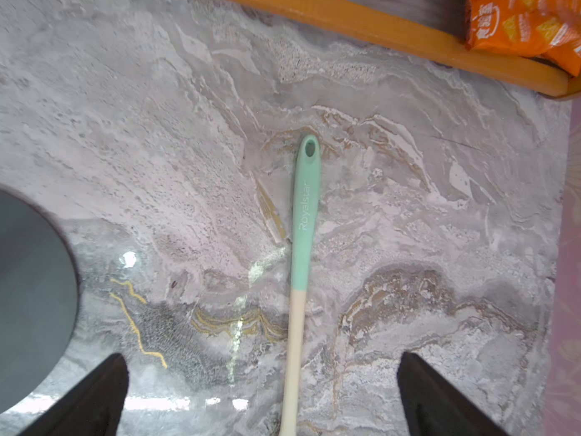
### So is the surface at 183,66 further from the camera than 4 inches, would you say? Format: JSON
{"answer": true}

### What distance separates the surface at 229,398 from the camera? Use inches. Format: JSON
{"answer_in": 8.4}

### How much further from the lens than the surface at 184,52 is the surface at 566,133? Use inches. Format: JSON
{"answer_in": 5.4}

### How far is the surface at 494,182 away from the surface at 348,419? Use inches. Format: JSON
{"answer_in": 9.8}

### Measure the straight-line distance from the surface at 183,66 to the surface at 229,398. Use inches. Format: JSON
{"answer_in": 9.2}

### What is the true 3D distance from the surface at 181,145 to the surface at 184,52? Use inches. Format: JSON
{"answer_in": 2.5}

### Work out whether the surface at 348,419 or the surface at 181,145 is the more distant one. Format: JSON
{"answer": "surface at 348,419"}

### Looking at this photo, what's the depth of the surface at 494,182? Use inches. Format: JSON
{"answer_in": 11.8}

